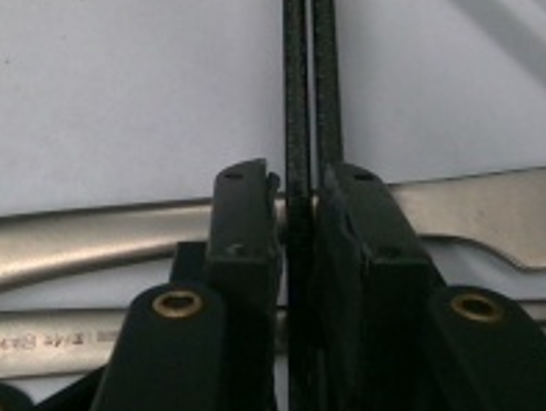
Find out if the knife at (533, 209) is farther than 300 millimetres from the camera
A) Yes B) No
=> B) No
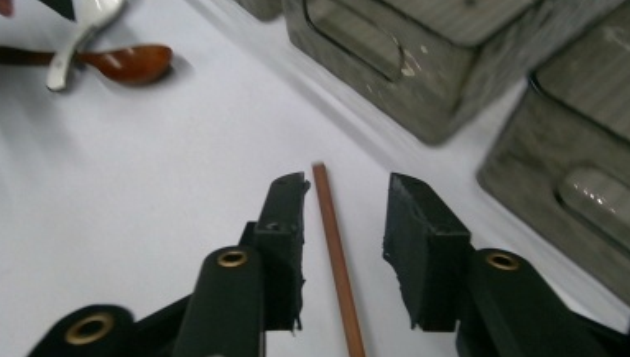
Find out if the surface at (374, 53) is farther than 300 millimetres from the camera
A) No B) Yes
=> A) No
